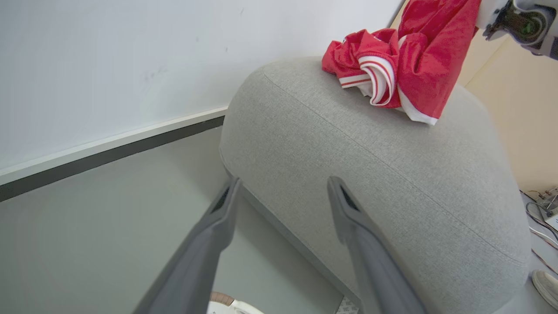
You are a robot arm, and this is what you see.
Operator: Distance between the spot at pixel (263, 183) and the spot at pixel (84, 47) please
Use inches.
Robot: 15.3 inches.
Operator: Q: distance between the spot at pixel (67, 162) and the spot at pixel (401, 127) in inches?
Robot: 25.7 inches.
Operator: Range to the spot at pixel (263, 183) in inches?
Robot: 16.5 inches.
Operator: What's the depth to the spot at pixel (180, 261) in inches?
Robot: 2.5 inches.
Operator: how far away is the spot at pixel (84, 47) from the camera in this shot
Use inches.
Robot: 13.5 inches.
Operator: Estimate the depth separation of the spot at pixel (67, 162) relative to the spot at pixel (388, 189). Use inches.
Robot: 5.4 inches.
